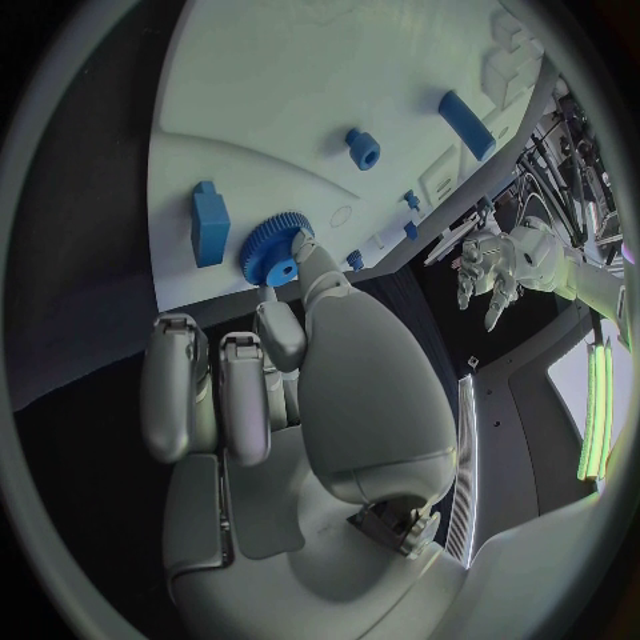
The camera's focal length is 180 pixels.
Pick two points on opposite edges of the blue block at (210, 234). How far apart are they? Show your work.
Actual span ≈ 3.1 cm
Opposite edges: (210, 182), (210, 266)
Span in the image = 266 − 182 = 84 px
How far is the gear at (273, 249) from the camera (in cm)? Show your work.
Actual span ≈ 5.2 cm
Opposite edges: (259, 285), (288, 212)
Span in the image = √((288 − 259)² + (285 − 212)²) = 79 px
Distance from the camera = focal length × actual span / span in the image = 180 × 5.2 / 79 = 11.8 cm
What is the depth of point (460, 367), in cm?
228.4
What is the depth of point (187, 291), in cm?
11.2
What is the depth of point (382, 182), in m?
0.127
